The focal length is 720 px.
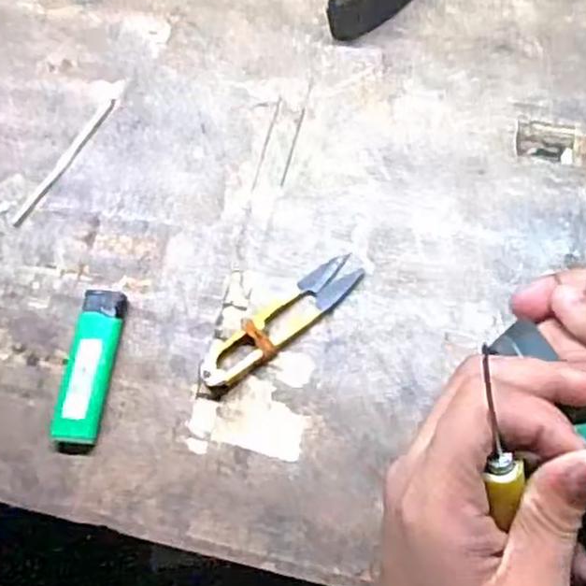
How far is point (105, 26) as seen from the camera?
18.88 inches

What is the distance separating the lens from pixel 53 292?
16.44 inches

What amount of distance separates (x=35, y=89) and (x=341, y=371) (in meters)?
0.274

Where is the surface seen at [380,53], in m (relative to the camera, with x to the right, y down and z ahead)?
(0.056, -0.151, 0.442)

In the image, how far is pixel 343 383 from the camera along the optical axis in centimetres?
37.1

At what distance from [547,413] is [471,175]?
20.1cm

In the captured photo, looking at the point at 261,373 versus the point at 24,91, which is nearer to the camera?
the point at 261,373

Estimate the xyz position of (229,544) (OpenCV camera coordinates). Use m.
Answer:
(-0.029, 0.120, 0.352)

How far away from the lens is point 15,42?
1.590 feet

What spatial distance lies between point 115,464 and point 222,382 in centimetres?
6.7

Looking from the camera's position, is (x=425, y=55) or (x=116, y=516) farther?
(x=425, y=55)

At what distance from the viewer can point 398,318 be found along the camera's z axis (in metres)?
0.382

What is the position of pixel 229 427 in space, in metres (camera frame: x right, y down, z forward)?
(-0.031, 0.068, 0.374)

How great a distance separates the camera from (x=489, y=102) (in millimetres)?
420

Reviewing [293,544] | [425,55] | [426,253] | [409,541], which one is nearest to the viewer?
[409,541]

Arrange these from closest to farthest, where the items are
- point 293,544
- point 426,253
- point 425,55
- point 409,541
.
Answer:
point 409,541 → point 293,544 → point 426,253 → point 425,55

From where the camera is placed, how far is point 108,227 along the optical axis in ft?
1.402

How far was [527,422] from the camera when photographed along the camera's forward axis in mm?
233

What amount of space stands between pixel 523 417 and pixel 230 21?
0.343 metres

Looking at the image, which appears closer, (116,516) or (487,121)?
(116,516)

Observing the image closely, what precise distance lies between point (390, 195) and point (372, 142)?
3.7 centimetres

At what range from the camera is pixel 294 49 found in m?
0.452

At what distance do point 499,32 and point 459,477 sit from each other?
12.26 inches
